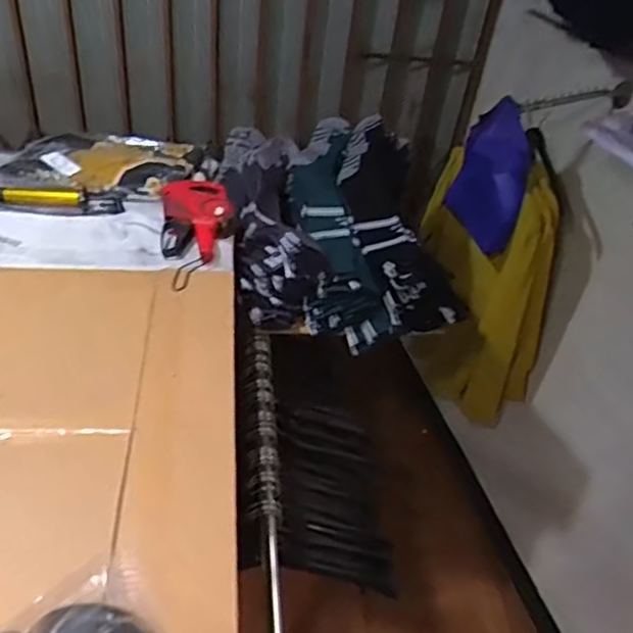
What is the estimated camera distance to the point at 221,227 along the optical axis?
116.5cm

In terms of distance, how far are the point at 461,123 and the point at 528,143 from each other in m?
0.721

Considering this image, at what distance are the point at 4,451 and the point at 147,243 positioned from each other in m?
0.476

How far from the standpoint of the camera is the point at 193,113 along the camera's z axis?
2080mm

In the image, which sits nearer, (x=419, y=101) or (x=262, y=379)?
(x=262, y=379)

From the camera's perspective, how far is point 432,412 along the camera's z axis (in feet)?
6.807

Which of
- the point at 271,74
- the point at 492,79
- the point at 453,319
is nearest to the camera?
the point at 453,319

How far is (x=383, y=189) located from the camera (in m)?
1.367

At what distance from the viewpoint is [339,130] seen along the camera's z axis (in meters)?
1.409

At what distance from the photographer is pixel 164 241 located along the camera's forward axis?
1125mm

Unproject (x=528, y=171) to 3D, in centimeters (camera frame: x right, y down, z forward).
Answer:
(47.3, -32.5, 143.9)

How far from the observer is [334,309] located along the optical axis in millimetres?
1165

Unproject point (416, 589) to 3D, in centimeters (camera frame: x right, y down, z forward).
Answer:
(25.1, 68.9, 162.6)

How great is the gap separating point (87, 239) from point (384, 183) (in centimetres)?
61.1

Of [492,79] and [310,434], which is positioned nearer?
[310,434]

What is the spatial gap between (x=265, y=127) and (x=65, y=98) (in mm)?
647

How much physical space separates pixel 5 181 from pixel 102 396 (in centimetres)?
61.9

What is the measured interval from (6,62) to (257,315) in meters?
1.449

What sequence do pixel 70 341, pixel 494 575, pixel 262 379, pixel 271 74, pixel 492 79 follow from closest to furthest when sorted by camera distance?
1. pixel 70 341
2. pixel 262 379
3. pixel 494 575
4. pixel 492 79
5. pixel 271 74

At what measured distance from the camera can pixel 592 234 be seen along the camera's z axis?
4.967 feet

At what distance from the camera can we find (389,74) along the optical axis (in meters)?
2.113

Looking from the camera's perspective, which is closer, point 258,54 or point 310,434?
point 310,434

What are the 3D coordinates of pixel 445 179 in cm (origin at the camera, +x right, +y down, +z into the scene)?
(32.5, -34.5, 162.0)
